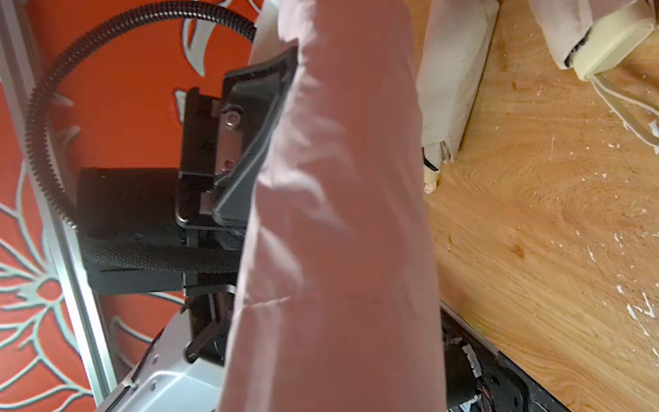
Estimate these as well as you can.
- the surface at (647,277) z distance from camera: 26 centimeters
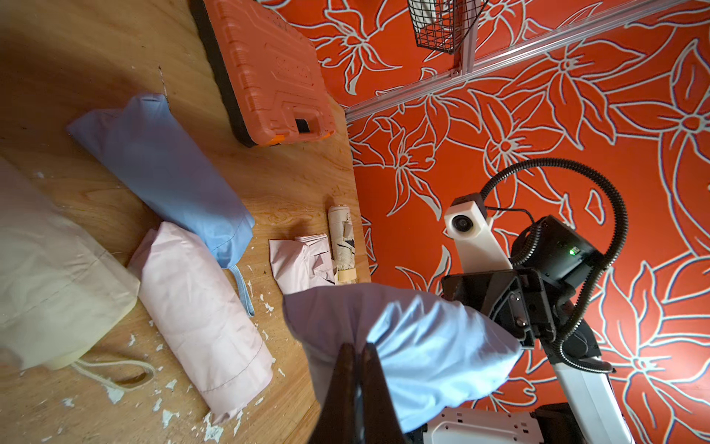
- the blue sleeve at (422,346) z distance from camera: 10 centimeters
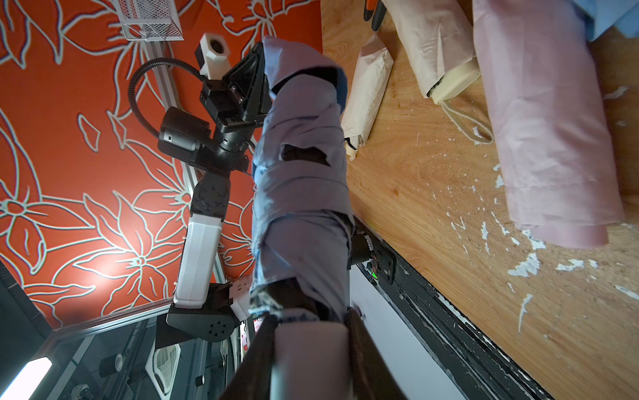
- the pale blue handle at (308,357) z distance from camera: 7 centimeters
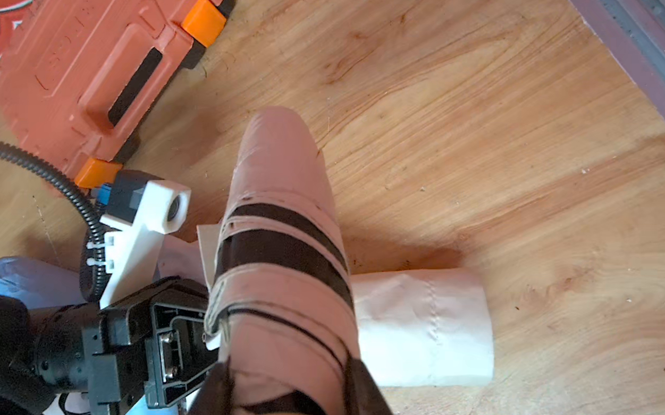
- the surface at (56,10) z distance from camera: 34 centimeters
